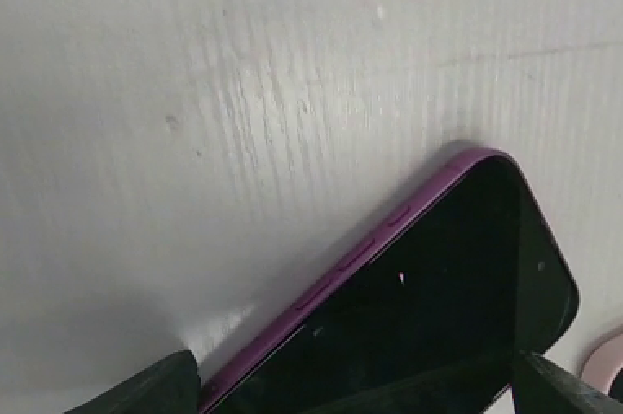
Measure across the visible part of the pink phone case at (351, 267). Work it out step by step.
Actual size: about 9.3 cm
Opposite edges: (202, 392), (491, 150)
Apparent size = sqrt((491 - 202)^2 + (392 - 150)^2) = 377 px
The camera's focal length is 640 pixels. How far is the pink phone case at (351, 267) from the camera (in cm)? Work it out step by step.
Depth = focal length * actual size / apparent size = 640 * 9.3 / 377 = 15.8 cm
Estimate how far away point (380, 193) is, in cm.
15.9
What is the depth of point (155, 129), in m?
0.13
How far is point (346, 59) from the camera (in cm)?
14.2
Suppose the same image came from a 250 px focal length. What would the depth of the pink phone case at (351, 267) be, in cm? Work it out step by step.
Depth = focal length * actual size / apparent size = 250 * 9.3 / 377 = 6.2 cm
